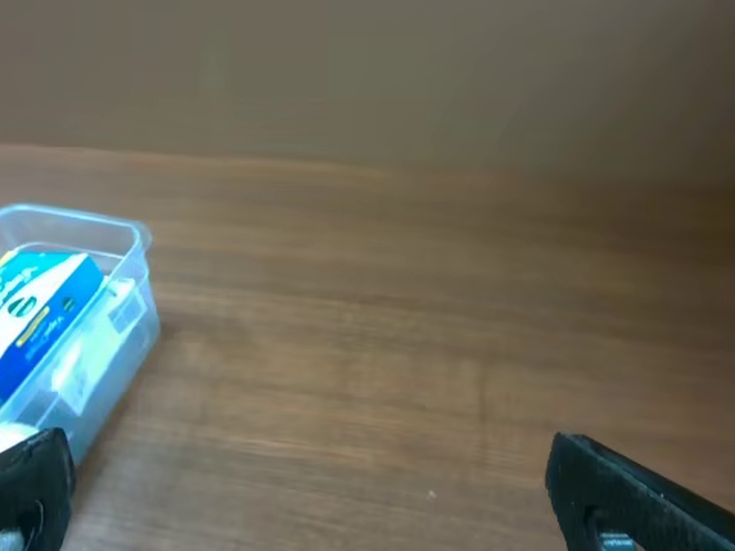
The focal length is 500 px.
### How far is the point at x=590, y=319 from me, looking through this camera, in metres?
0.449 m

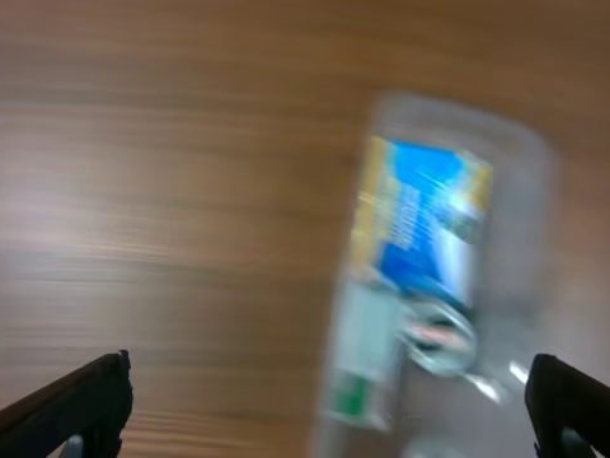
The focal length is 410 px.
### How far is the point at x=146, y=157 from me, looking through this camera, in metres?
0.379 m

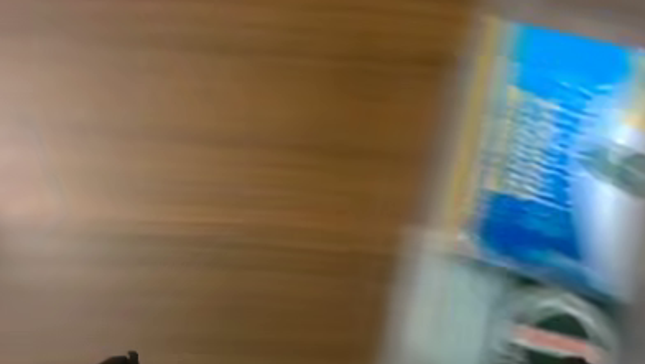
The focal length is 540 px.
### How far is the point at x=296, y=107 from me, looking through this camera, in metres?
0.304 m

